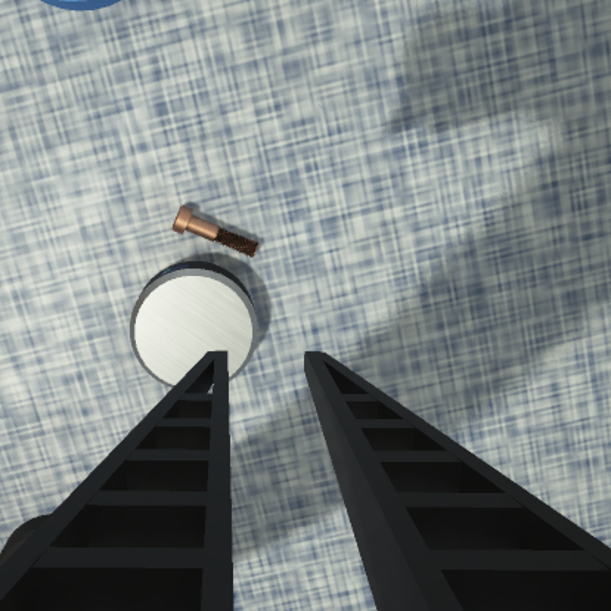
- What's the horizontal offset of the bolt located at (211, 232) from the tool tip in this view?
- Left: 1.8 cm.
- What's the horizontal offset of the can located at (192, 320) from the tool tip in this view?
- Left: 3.0 cm.
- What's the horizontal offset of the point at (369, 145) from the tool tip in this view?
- Right: 8.8 cm.
